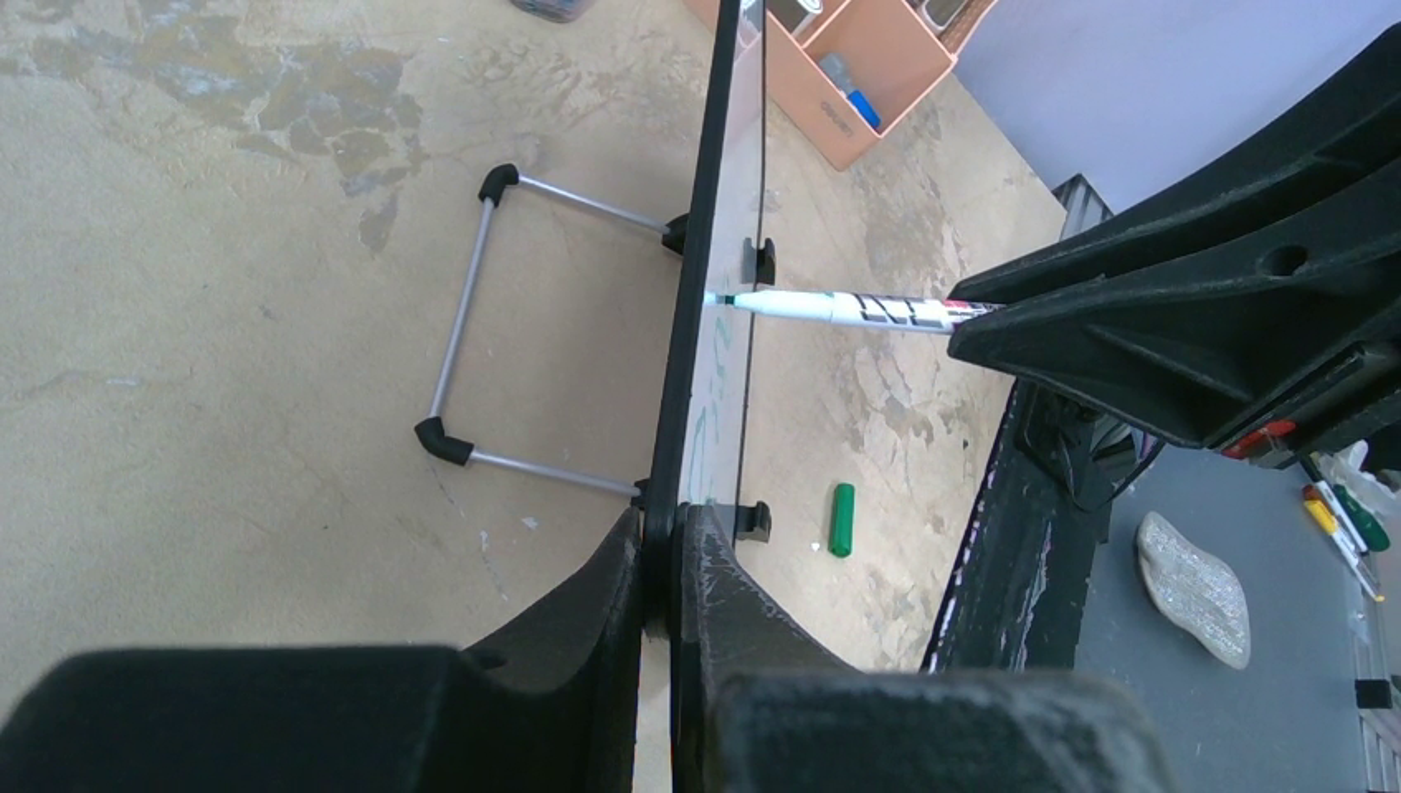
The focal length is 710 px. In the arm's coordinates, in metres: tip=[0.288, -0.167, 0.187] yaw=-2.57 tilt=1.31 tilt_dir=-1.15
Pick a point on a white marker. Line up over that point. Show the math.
White marker: pixel (883, 313)
Where the gripper would land: (470, 625)
Offset right in the image ≈ 0.068 m
Offset up in the image ≈ 0.074 m
Image right, in the arm's axes = (cos(yaw), sin(yaw)) = (cos(-2.57), sin(-2.57)) = (-0.841, -0.541)
Image up, in the arm's axes = (-sin(yaw), cos(yaw)) = (0.541, -0.841)
Move = offset right · image right + offset up · image up = 0.068 · (-0.841, -0.541) + 0.074 · (0.541, -0.841) = (-0.017, -0.099) m
Target = tip + move = (0.288, -0.167) + (-0.017, -0.099) = (0.271, -0.266) m
Distance to move = √((-0.017)² + (-0.099)²) = 0.100 m
Already lined up (within 0.02 m)? 0.100 ≥ 0.02, so no
